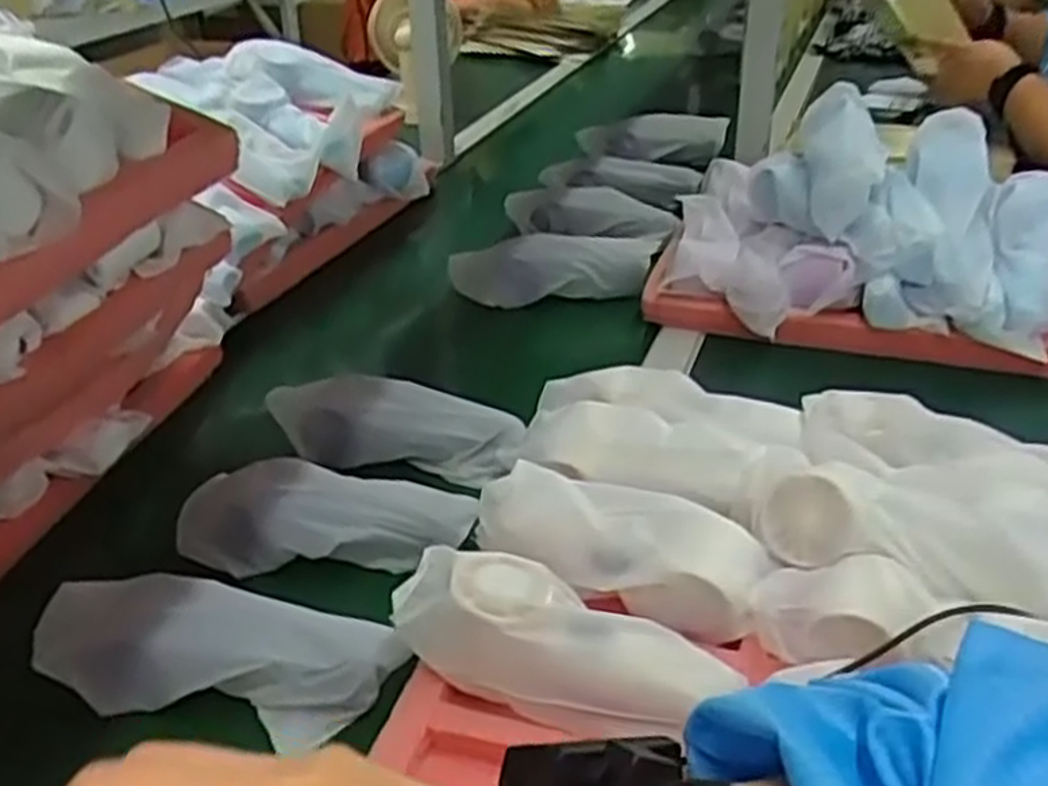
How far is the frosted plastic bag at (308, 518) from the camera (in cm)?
62.5
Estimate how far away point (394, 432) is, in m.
0.687
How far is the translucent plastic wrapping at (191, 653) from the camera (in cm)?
53.4
